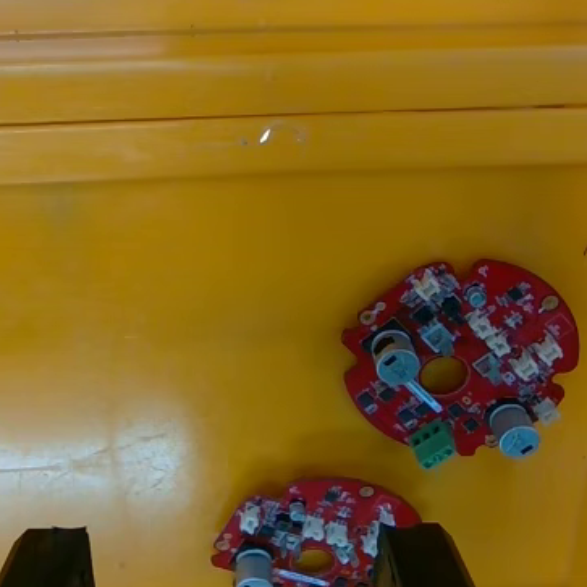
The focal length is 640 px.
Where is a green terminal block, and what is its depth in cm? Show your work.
Position in the image: (435, 443)
Endpoints: (424, 426), (443, 461)
Size in the image = sqrt((443 - 424)**2 + (461 - 426)**2) = 40 px
Real size ~ 1.6 cm
Depth = focal length * real size / size in the image = 640 * 1.6 / 40 = 25.6 cm
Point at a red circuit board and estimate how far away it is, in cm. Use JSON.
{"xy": [346, 518], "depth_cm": 27.0}
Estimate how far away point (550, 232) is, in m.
0.247
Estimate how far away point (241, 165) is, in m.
0.166
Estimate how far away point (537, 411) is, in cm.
25.9
